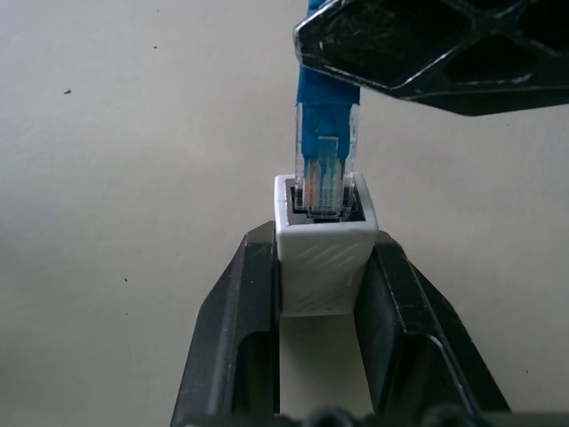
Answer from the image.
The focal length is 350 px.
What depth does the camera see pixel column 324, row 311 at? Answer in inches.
3.3 in

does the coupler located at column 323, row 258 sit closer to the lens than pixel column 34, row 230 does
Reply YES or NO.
YES

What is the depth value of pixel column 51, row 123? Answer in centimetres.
12.6 cm

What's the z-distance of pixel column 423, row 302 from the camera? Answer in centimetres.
6.5 cm

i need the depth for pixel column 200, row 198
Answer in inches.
4.5 in

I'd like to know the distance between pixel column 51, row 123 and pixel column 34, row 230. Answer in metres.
0.044 m

